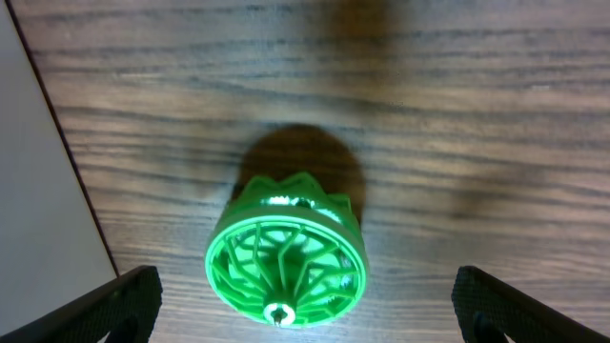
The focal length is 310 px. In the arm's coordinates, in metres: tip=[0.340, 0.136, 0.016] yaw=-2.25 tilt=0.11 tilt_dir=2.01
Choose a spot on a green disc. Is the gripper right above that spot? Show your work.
Green disc: at (287, 262)
Going straight down, the gripper lands at: (301, 283)
Error right in the picture ~ -0.004 m
Error up in the picture ~ 0.008 m
Picture right, in the arm's axes = (cos(yaw), sin(yaw)) = (cos(-2.25), sin(-2.25)) = (-0.628, -0.778)
Picture up, in the arm's axes = (-sin(yaw), cos(yaw)) = (0.778, -0.628)
Move = error right * picture right + error up * picture up = -0.004 * (-0.628, -0.778) + 0.008 * (0.778, -0.628) = (0.009, -0.002) m
Goal = tip + move = (0.340, 0.136) + (0.009, -0.002) = (0.349, 0.134) m
Length of the move = sqrt(0.009**2 + (-0.002)**2) = 0.009 m
Lined up (within 0.02 m)? 0.009 < 0.02, so yes
